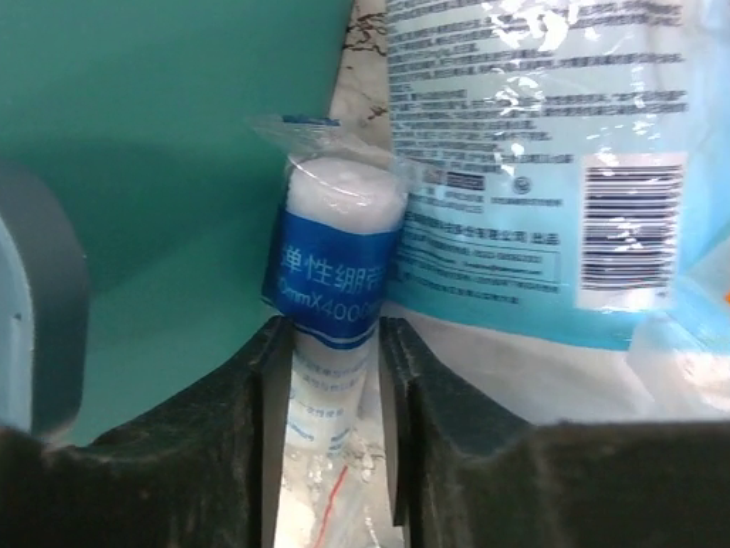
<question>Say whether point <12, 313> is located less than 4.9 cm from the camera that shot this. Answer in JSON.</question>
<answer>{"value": false}</answer>
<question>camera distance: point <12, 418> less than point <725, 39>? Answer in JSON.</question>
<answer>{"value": true}</answer>
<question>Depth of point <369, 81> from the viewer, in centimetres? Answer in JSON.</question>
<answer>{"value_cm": 15.7}</answer>
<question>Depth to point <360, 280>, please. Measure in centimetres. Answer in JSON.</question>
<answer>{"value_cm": 13.2}</answer>
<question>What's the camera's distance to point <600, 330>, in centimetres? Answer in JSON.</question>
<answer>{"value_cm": 12.2}</answer>
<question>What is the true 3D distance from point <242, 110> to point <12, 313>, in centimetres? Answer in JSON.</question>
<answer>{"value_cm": 7.3}</answer>
